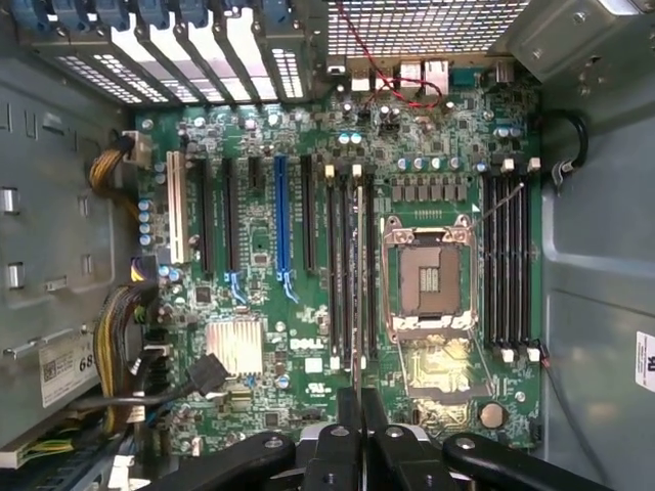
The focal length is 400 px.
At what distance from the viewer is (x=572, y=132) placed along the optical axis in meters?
0.28

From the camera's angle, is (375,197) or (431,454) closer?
(431,454)

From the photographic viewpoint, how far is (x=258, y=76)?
268 millimetres

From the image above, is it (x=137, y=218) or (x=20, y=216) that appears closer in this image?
(x=20, y=216)

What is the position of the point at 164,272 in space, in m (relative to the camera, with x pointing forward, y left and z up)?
(0.319, 0.129, -0.018)

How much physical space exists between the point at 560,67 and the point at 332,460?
0.27 metres

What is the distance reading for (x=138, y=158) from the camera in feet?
0.99

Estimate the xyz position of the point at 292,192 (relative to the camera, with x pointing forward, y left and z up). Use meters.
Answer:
(0.324, 0.028, 0.046)

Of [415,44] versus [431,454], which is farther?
[415,44]

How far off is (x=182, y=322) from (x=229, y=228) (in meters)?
0.09

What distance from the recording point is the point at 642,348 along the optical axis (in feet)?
0.73

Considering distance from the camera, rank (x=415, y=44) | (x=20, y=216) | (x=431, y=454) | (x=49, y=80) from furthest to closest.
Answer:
(x=415, y=44) > (x=49, y=80) > (x=20, y=216) > (x=431, y=454)

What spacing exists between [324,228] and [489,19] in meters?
0.18

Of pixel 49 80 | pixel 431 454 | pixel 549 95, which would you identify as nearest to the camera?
pixel 431 454

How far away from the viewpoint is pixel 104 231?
28.8 cm

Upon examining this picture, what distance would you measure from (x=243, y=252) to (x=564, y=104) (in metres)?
0.27

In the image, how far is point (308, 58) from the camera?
24.7cm

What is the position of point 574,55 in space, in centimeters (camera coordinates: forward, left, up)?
(22.9, -14.3, 11.2)

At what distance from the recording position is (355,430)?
0.340 feet

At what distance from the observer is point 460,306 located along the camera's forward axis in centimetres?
32.5

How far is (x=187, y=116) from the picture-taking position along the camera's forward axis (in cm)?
32.1

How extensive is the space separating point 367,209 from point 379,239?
26 millimetres

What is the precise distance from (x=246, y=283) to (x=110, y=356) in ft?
0.37
